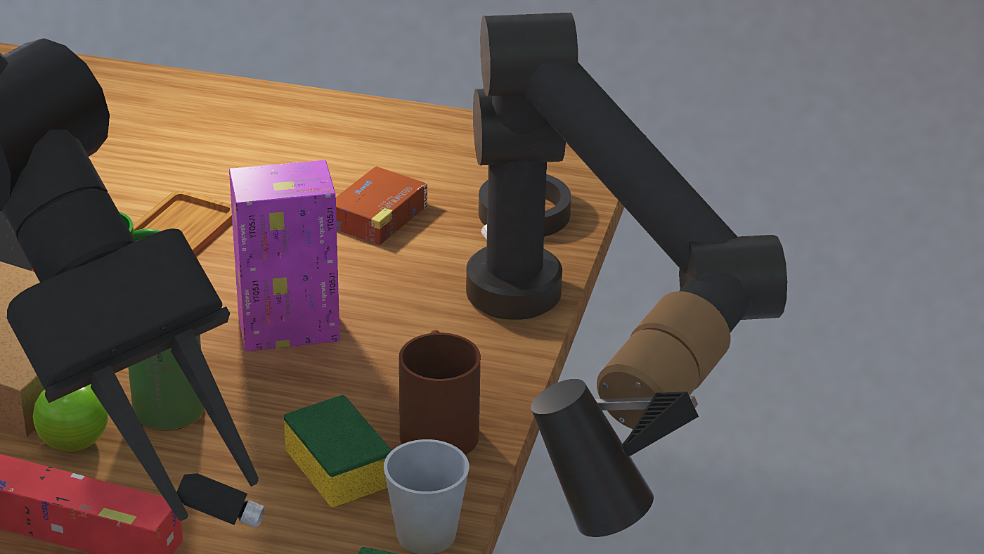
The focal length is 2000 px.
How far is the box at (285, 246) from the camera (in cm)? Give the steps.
Physical span: about 17.9 cm
Opposite edges: (281, 164), (292, 346)
Apparent span = sqrt((292 - 281)^2 + (346 - 164)^2) = 182 px
Depth = focal length * physical span / apparent span = 2000 * 17.9 / 182 = 196.7 cm
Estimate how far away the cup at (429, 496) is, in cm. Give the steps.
Physical span: about 6.0 cm
Opposite edges: (389, 496), (462, 496)
Apparent span = 462 - 389 = 73 px
Depth = focal length * physical span / apparent span = 2000 * 6.0 / 73 = 164.4 cm
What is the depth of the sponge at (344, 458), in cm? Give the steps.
Physical span: about 10.2 cm
Opposite edges: (304, 407), (373, 493)
Apparent span = sqrt((373 - 304)^2 + (493 - 407)^2) = 110 px
Depth = focal length * physical span / apparent span = 2000 * 10.2 / 110 = 185.5 cm
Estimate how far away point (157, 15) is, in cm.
455.1
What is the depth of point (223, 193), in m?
2.150
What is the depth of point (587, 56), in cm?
442.6
